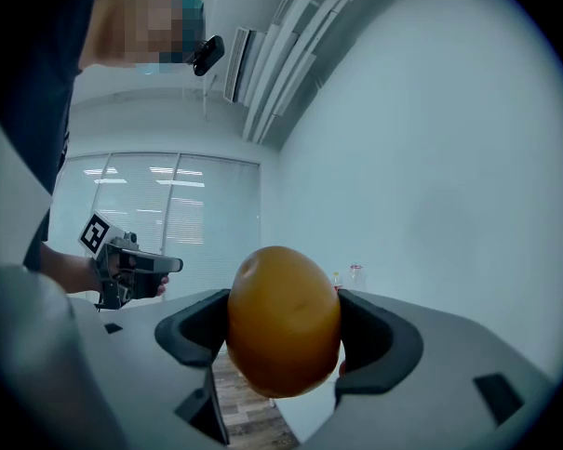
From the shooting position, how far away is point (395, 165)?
0.520 m

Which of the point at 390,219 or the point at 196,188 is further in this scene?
the point at 196,188

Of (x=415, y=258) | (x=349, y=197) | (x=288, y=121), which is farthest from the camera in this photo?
(x=288, y=121)

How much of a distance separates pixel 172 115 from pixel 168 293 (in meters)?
2.518

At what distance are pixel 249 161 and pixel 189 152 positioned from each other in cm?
83.5

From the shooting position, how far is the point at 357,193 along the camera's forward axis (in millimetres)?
745

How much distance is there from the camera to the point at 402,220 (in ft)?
1.645

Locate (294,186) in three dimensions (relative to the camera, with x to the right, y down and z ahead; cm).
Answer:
(14.4, -43.0, 152.1)

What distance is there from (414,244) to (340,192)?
21.81 inches

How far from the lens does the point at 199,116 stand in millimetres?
1710

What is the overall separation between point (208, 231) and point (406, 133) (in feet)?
6.065

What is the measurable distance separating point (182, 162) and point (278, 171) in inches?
52.52

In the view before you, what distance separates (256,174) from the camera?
6.191ft

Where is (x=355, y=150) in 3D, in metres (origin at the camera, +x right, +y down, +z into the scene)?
(0.463, -0.469, 0.749)

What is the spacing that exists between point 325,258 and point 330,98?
136.8cm

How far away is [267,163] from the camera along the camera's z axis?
1.982 metres

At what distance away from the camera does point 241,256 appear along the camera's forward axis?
5.270 feet

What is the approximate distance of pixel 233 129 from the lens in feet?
6.194

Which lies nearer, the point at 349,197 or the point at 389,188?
the point at 389,188

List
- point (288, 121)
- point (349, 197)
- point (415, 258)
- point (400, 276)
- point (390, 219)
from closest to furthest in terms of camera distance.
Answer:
1. point (415, 258)
2. point (400, 276)
3. point (390, 219)
4. point (349, 197)
5. point (288, 121)

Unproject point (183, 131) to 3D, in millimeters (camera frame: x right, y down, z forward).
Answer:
(-1439, -1352, 1591)

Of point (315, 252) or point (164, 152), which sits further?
point (164, 152)

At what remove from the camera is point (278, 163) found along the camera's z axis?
6.711 ft
